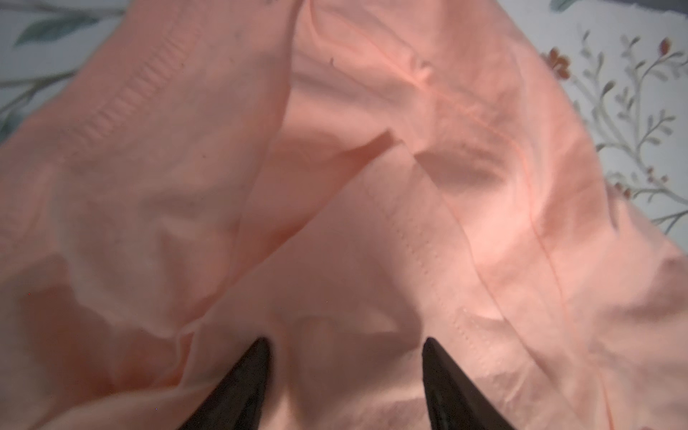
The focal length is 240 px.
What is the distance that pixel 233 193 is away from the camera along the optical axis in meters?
0.10

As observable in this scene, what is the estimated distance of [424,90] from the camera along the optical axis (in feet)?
0.34

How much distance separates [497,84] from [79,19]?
172 millimetres

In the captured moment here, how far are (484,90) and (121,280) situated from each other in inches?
6.44

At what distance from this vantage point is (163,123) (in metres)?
0.09

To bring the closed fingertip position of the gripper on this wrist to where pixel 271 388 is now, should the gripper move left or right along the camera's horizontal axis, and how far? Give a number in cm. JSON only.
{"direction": "left", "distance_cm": 2.7}

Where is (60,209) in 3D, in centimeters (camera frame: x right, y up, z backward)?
(-9.8, 0.2, -8.3)

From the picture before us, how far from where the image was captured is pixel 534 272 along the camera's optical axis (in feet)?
0.36

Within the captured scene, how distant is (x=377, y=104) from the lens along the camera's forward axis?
9.8 centimetres

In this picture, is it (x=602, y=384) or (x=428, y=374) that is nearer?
(x=428, y=374)

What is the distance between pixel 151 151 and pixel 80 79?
35 mm

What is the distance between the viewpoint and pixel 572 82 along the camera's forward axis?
129 mm

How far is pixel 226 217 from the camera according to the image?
9.5 cm

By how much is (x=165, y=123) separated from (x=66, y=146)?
0.03 metres

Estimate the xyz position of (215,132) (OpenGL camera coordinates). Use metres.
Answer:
(-0.050, 0.030, -0.094)

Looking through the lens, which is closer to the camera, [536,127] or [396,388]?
[396,388]

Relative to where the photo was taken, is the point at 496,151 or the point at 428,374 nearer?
the point at 428,374

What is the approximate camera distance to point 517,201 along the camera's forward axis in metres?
0.11

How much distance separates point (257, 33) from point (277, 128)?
3.5 centimetres

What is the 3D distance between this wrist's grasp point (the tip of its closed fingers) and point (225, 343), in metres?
0.04

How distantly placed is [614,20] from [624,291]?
14.0 cm

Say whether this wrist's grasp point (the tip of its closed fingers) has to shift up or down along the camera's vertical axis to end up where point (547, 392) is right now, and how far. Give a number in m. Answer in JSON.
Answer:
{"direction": "down", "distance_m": 0.027}

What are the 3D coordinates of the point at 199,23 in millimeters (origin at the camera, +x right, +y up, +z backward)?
(-56, 69, -93)

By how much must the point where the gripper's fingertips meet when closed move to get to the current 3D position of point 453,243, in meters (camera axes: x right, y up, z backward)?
(0.048, 0.039, -0.010)

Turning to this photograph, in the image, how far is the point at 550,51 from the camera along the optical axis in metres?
0.13
